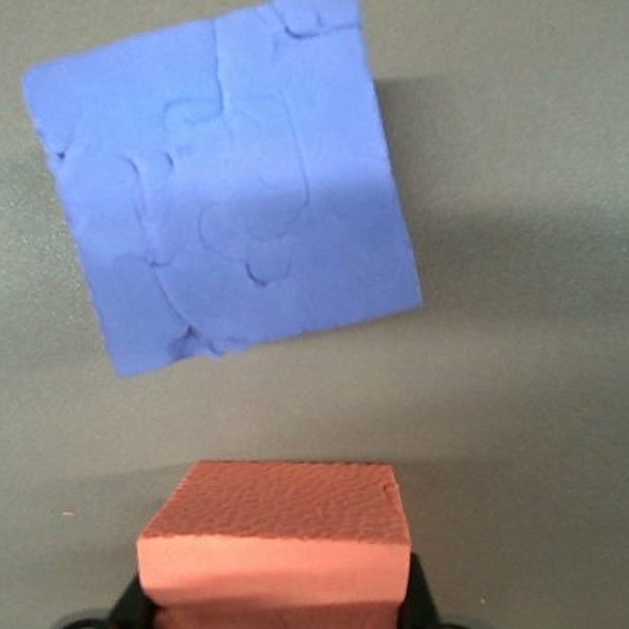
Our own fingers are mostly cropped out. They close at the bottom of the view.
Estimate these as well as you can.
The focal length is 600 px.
In the gripper frame, the vertical correction needed to align with the orange block at x=274, y=558 is 0.025 m up.
Getting the TCP in line with the purple-blue cube at x=220, y=187 takes 0.008 m to the left and 0.101 m up.
The distance from the camera to the orange block at x=274, y=558 is 0.132 m.
